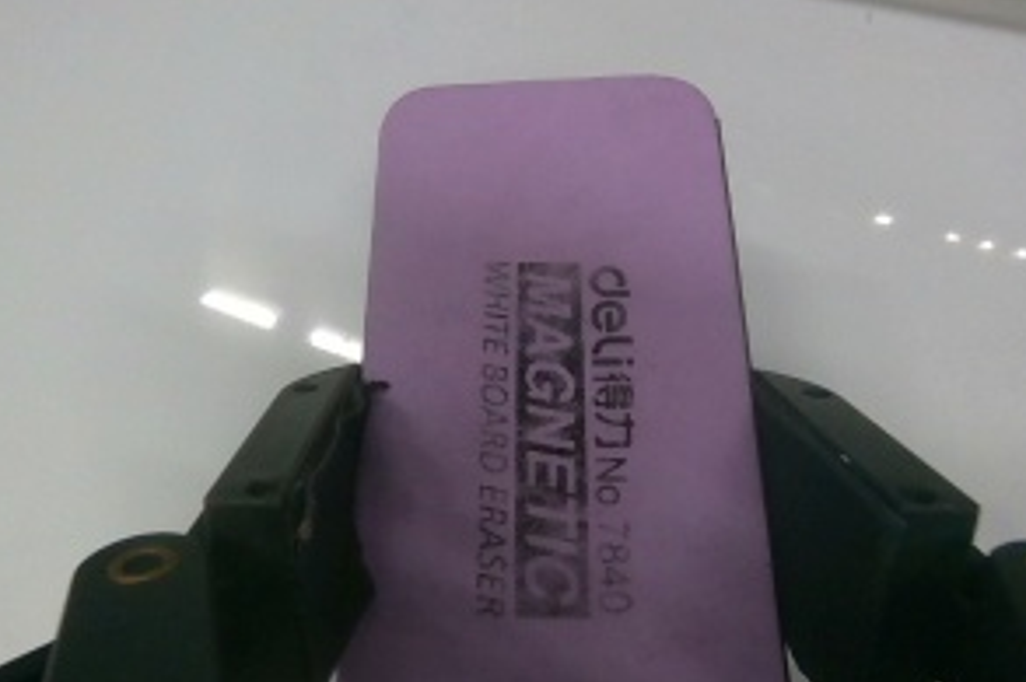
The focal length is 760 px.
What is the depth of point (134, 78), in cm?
20.8
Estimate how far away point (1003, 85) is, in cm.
18.8
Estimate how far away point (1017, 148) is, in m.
0.179
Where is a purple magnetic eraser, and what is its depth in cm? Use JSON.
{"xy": [562, 680], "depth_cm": 7.6}
